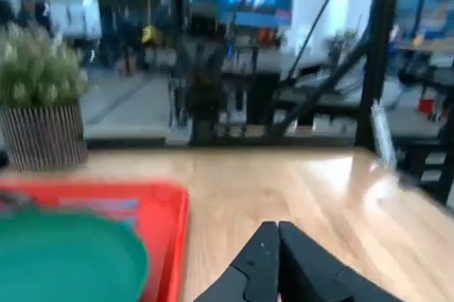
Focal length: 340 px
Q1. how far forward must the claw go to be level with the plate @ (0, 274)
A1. Still 18.8 centimetres.

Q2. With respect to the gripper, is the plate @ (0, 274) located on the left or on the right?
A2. Left, I think.

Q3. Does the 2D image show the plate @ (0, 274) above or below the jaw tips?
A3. In the 2D image, the plate @ (0, 274) is below the jaw tips.

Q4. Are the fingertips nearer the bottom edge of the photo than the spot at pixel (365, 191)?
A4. Yes.

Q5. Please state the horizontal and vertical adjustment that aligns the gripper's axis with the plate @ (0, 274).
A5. The gripper should go 25.5 centimetres left and 14.6 centimetres down.

